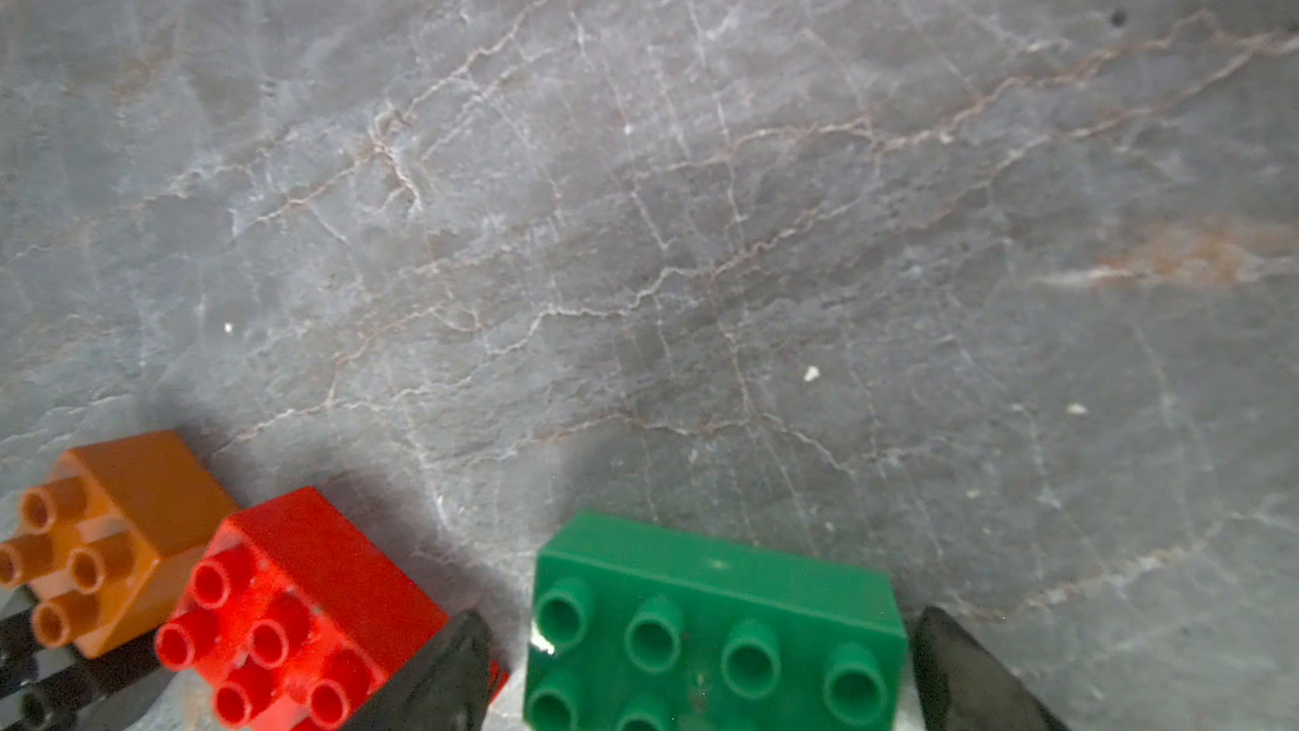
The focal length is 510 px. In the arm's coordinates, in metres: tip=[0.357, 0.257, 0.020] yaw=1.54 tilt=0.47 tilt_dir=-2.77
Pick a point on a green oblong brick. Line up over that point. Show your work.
Green oblong brick: at (715, 663)
Going straight down, the gripper lands at: (705, 633)
Gap right in the picture ≈ 0.004 m
Gap up in the picture ≈ 0.002 m
Picture right, in the arm's axes = (cos(yaw), sin(yaw)) = (cos(1.54), sin(1.54)) = (0.031, 1.000)
Picture up, in the arm's axes = (-sin(yaw), cos(yaw)) = (-1.000, 0.031)
Move = gap right * picture right + gap up * picture up = 0.004 * (0.031, 1.000) + 0.002 * (-1.000, 0.031) = (-0.002, 0.004) m
Goal = tip + move = (0.357, 0.257) + (-0.002, 0.004) = (0.355, 0.261) m
Length of the move = sqrt((-0.002)^2 + 0.004^2) = 0.004 m
Already lined up (within 0.02 m)? 0.004 < 0.02, so yes
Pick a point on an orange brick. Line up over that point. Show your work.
Orange brick: at (121, 521)
Going straight down, the gripper lands at: (705, 633)
Gap right in the picture ≈ -0.124 m
Gap up in the picture ≈ 0.013 m
Picture right, in the arm's axes = (cos(yaw), sin(yaw)) = (cos(1.54), sin(1.54)) = (0.031, 1.000)
Picture up, in the arm's axes = (-sin(yaw), cos(yaw)) = (-1.000, 0.031)
Move = gap right * picture right + gap up * picture up = -0.124 * (0.031, 1.000) + 0.013 * (-1.000, 0.031) = (-0.017, -0.124) m
Goal = tip + move = (0.357, 0.257) + (-0.017, -0.124) = (0.340, 0.133) m
Length of the move = sqrt((-0.017)^2 + (-0.124)^2) = 0.125 m
Already lined up (within 0.02 m)? 0.125 >= 0.02, so no
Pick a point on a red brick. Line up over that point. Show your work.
Red brick: at (289, 637)
Going straight down, the gripper lands at: (705, 633)
Gap right in the picture ≈ -0.080 m
Gap up in the picture ≈ -0.003 m
Picture right, in the arm's axes = (cos(yaw), sin(yaw)) = (cos(1.54), sin(1.54)) = (0.031, 1.000)
Picture up, in the arm's axes = (-sin(yaw), cos(yaw)) = (-1.000, 0.031)
Move = gap right * picture right + gap up * picture up = -0.080 * (0.031, 1.000) + (-0.003) * (-1.000, 0.031) = (0.001, -0.080) m
Goal = tip + move = (0.357, 0.257) + (0.001, -0.080) = (0.358, 0.177) m
Length of the move = sqrt(0.001^2 + (-0.080)^2) = 0.080 m
Already lined up (within 0.02 m)? 0.080 >= 0.02, so no
